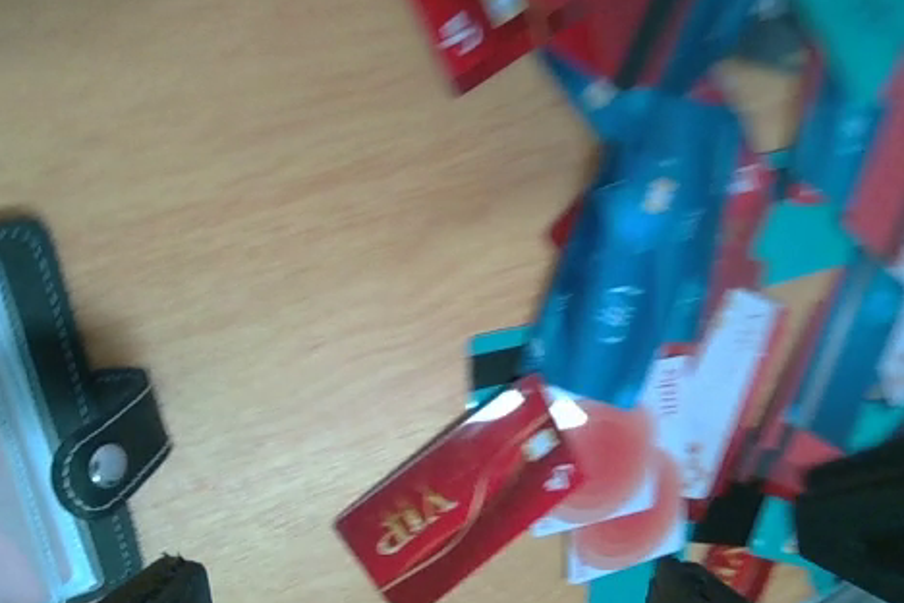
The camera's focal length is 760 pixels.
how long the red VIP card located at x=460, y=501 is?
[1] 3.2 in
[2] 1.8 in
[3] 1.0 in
[1]
